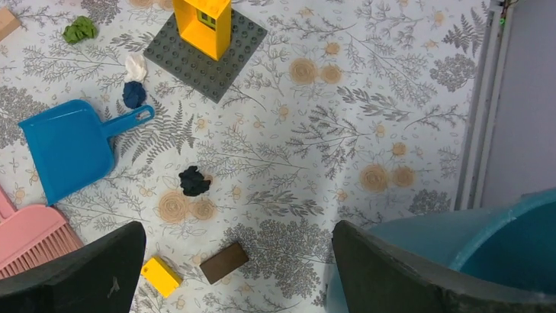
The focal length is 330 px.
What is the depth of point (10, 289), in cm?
7.3
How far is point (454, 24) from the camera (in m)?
0.48
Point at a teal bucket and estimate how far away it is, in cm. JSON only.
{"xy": [496, 244], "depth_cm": 34.4}
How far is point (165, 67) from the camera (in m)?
0.47
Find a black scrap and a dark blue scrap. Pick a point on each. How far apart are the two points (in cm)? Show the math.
Black scrap: pixel (195, 185), depth: about 43.6 cm
Dark blue scrap: pixel (135, 95), depth: about 43.8 cm
Difference in the image plane: about 14.4 cm
Depth difference = 43.8 - 43.6 = 0.2 cm
Straight-line distance = sqrt(difference in the image plane^2 + depth difference^2) = sqrt(14.4^2 + 0.2^2) = 14.4 cm
